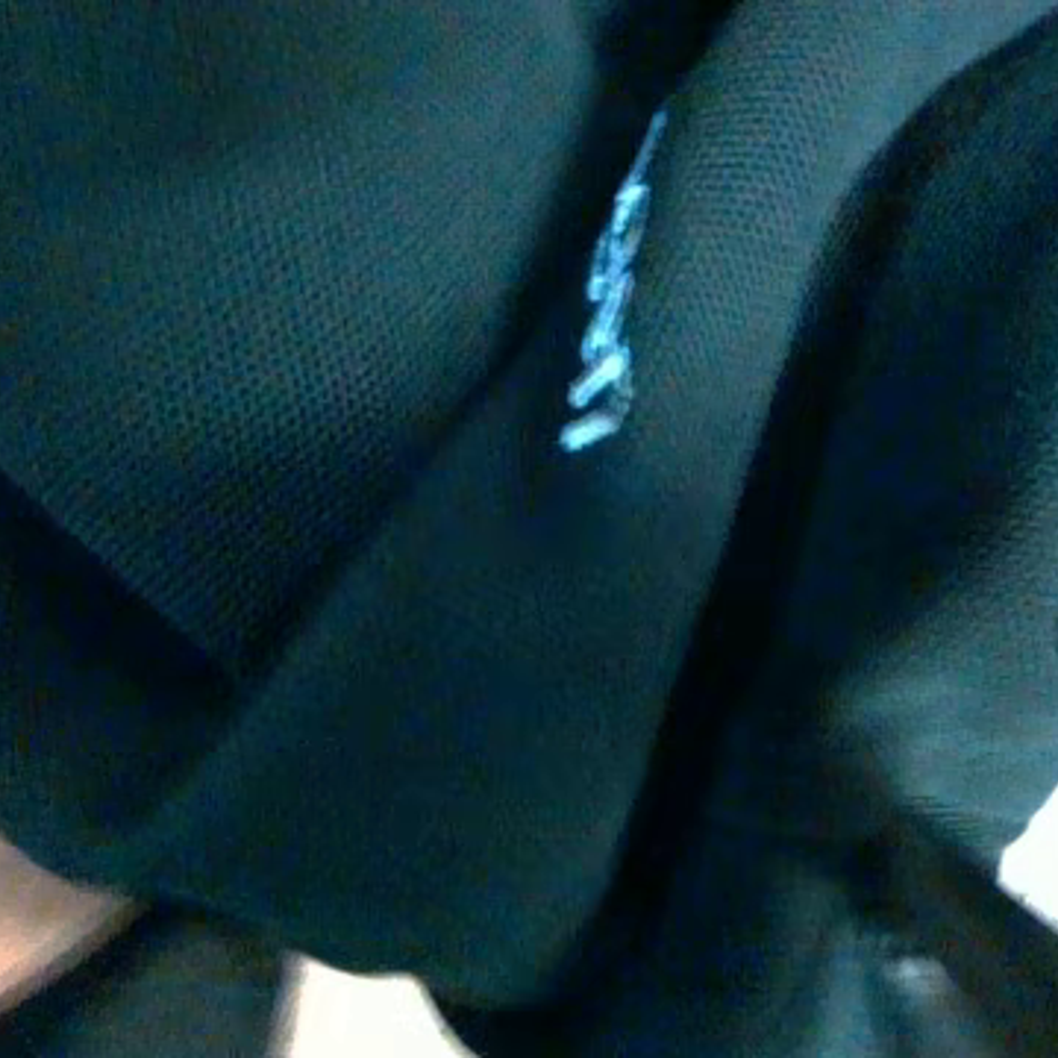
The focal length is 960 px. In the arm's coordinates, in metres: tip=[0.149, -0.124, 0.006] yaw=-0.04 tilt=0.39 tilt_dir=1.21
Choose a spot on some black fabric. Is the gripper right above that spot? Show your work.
Black fabric: at (415, 689)
Going straight down, the gripper lands at: (571, 874)
Gap right in the picture ≈ -0.014 m
Gap up in the picture ≈ 0.023 m
Picture right, in the arm's axes = (cos(yaw), sin(yaw)) = (cos(-0.04), sin(-0.04)) = (0.999, -0.040)
Picture up, in the arm's axes = (-sin(yaw), cos(yaw)) = (0.040, 0.999)
Move = gap right * picture right + gap up * picture up = -0.014 * (0.999, -0.040) + 0.023 * (0.040, 0.999) = (-0.013, 0.024) m
Goal = tip + move = (0.149, -0.124) + (-0.013, 0.024) = (0.136, -0.100) m
Length of the move = sqrt((-0.013)^2 + 0.024^2) = 0.027 m
Lined up (within 0.02 m)? 0.027 >= 0.02, so no
